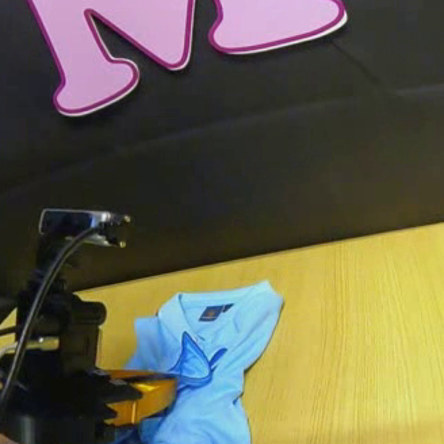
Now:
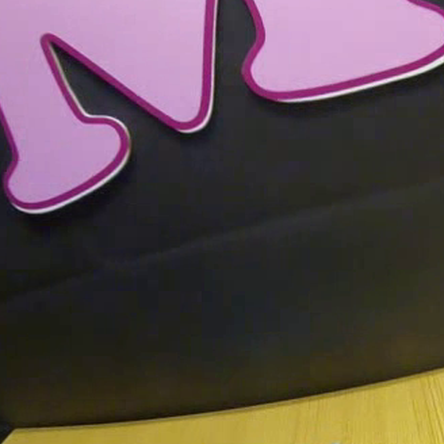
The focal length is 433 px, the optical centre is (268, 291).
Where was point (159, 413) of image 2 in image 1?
[140, 271]
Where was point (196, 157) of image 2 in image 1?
[180, 84]
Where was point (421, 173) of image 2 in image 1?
[318, 98]
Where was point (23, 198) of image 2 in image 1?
[66, 106]
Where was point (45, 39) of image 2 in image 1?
[87, 12]
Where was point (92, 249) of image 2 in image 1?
[107, 142]
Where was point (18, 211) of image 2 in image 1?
[61, 115]
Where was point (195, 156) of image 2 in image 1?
[179, 83]
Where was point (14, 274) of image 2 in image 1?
[49, 160]
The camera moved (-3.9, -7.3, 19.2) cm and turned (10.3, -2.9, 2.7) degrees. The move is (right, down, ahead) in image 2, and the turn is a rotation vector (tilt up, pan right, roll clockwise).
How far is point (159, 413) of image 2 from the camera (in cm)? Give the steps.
Match in image 1: (140, 271)
Lens distortion: too large to triangulate
Depth ≈ 49.7 cm
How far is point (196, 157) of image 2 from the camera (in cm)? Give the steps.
Match in image 1: (180, 84)
Lens distortion: too large to triangulate
Depth ≈ 28.5 cm
